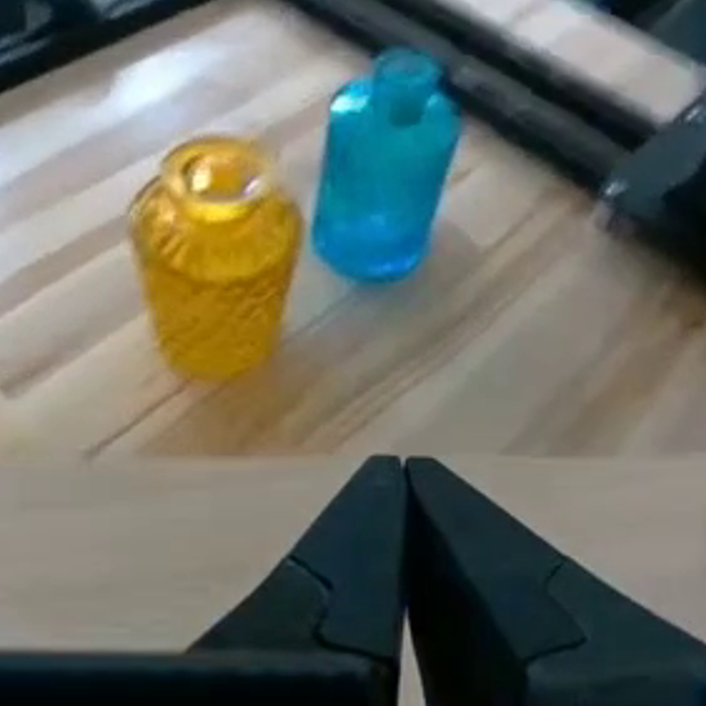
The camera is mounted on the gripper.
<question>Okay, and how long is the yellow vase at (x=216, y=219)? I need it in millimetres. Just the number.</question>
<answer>103</answer>
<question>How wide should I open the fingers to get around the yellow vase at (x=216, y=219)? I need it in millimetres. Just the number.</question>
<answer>69</answer>
